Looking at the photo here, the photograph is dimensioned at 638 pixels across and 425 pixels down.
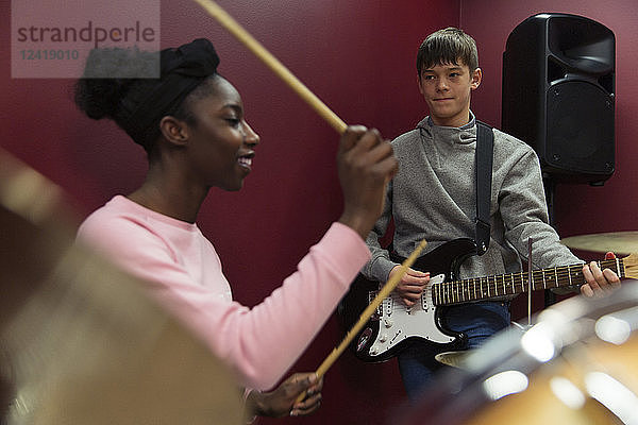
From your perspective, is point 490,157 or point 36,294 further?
point 490,157

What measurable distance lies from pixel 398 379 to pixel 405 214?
0.69 meters

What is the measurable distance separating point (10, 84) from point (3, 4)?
14 cm

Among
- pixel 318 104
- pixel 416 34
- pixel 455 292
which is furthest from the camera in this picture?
pixel 416 34

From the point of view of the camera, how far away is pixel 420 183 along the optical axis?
1824mm

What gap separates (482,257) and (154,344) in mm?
1451

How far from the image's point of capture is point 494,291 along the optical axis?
1653 mm

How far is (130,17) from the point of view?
4.61ft

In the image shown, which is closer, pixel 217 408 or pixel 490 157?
pixel 217 408

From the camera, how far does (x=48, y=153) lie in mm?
1286

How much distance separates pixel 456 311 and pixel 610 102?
0.98 metres

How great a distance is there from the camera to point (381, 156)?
738 mm

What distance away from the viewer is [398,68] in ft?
7.54

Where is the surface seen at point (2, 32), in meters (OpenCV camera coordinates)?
(-0.56, -0.32, 1.23)

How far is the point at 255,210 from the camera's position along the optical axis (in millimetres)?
1754

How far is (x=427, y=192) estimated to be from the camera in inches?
70.8

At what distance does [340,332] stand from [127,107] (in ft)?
3.70

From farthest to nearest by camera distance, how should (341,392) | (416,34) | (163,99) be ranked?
(416,34) → (341,392) → (163,99)

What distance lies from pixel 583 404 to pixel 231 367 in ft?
0.70

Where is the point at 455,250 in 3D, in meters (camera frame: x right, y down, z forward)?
(0.34, 0.09, 1.70)

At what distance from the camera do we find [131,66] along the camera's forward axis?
1.09 meters

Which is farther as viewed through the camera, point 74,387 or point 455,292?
point 455,292

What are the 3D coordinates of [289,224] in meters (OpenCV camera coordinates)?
(-0.08, 0.03, 1.86)
